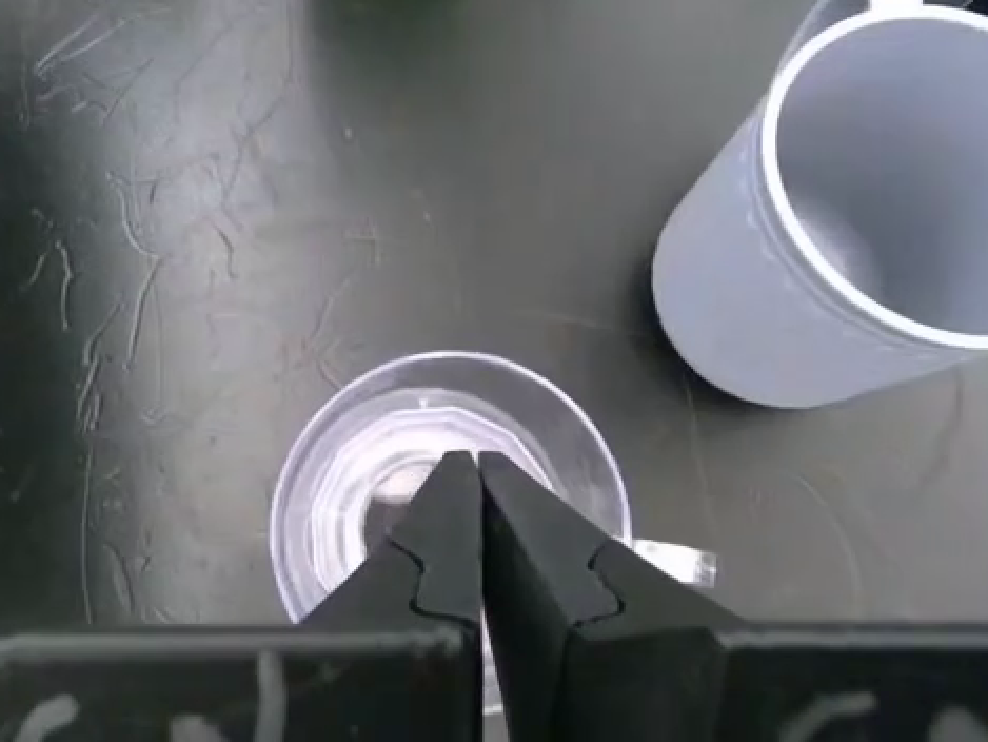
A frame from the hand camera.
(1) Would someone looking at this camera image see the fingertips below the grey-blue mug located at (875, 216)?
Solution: Yes.
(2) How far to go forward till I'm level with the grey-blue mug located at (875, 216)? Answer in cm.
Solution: About 12.5 centimeters.
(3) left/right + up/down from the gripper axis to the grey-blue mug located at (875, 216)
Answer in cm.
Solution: 13.8 centimeters right, 2.7 centimeters up.
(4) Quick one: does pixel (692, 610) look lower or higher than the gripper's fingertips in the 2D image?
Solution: Lower.
